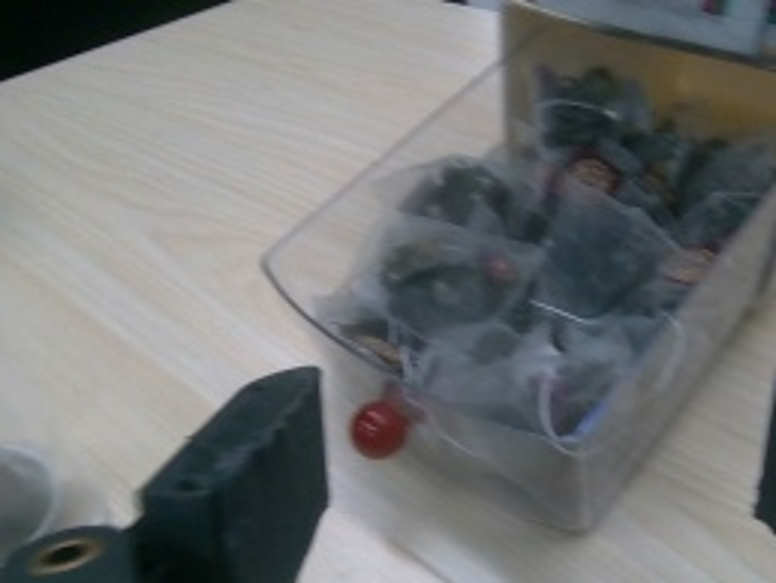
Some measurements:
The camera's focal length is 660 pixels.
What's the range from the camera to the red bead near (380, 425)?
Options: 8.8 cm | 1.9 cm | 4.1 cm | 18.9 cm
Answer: 18.9 cm
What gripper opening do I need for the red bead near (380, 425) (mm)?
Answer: 16 mm
